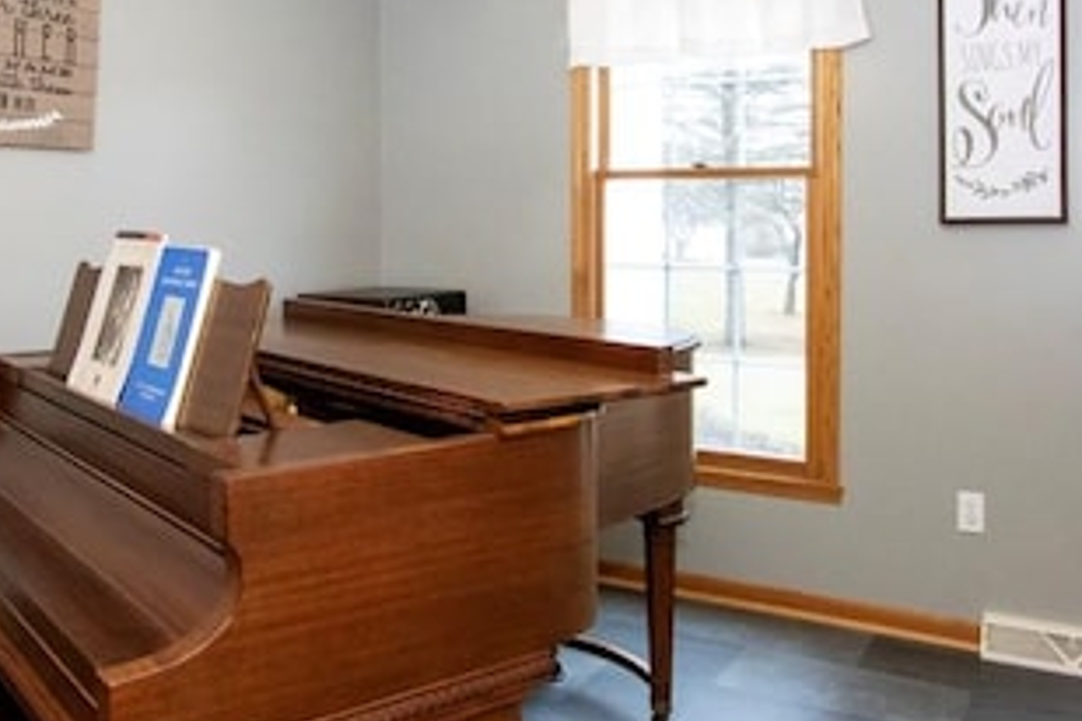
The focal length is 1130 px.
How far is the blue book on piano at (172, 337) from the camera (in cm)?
185.9
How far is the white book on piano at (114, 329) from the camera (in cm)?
207.6
